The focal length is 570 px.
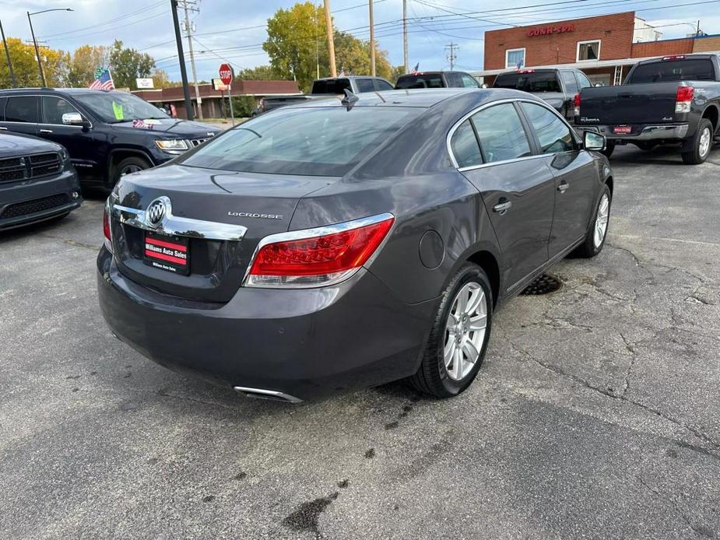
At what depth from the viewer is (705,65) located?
11.0 m

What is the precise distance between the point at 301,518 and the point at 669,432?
1776 millimetres

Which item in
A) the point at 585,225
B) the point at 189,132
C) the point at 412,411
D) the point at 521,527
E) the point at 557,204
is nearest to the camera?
the point at 521,527

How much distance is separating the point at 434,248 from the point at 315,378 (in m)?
0.82

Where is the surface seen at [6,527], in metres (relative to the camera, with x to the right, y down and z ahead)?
(-1.40, 1.02, 2.25)

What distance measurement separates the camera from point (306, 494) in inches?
94.0

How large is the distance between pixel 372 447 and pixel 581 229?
2.94 meters

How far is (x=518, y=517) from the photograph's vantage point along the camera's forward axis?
2.21m

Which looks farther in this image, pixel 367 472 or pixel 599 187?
pixel 599 187

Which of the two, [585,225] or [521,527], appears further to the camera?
[585,225]

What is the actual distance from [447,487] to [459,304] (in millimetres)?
934

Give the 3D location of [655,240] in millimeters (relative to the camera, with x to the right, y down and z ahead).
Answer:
(3039, -301, 5855)

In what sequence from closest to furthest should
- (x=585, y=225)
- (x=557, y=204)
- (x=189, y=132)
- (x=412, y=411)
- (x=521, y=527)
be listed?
(x=521, y=527)
(x=412, y=411)
(x=557, y=204)
(x=585, y=225)
(x=189, y=132)

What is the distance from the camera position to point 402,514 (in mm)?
2250

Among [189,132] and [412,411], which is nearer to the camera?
[412,411]

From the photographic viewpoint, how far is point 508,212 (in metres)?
3.29

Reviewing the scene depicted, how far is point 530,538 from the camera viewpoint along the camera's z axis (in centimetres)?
211

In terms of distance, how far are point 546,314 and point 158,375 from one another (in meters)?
2.69

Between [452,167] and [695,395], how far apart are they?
176 cm

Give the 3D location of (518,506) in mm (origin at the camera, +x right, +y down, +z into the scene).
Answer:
(632, 944, 2264)

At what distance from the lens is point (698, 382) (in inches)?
123

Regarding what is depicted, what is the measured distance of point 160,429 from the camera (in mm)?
2879

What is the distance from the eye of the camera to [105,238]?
3.12m
